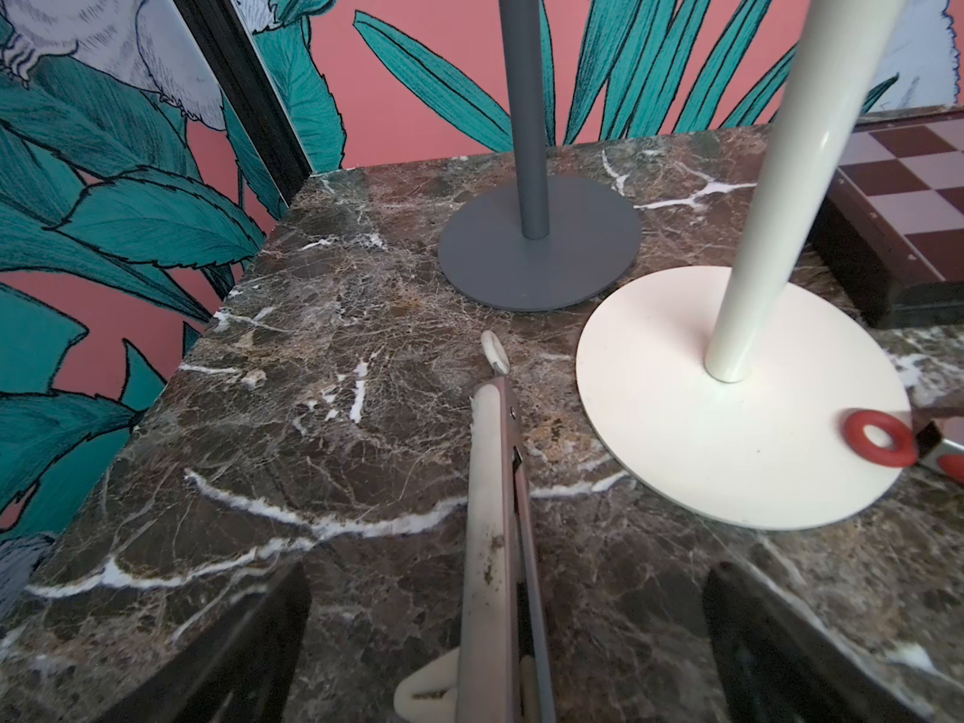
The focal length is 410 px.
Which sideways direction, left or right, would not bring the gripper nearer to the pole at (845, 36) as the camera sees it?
Left
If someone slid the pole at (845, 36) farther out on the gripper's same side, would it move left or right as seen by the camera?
Right
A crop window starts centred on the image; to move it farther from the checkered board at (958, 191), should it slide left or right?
Left
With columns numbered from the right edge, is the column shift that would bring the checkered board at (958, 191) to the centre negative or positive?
Positive
